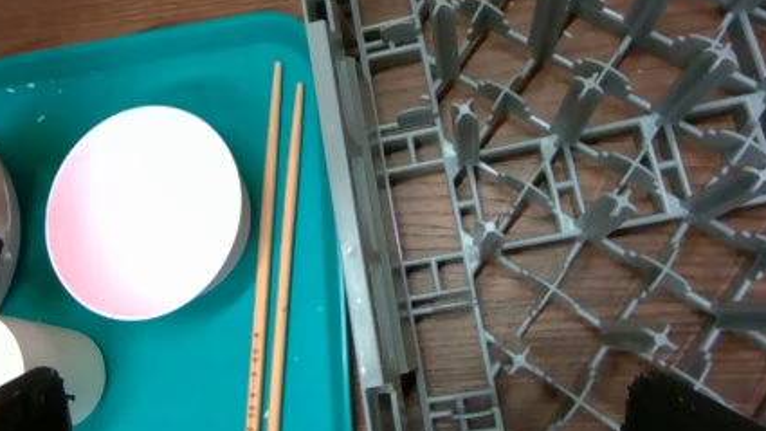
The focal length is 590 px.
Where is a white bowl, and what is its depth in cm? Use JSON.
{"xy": [146, 210], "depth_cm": 36.3}
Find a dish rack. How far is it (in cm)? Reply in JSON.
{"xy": [620, 42], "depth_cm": 33.1}
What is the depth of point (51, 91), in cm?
41.4
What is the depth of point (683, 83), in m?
0.267
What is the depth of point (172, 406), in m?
0.345
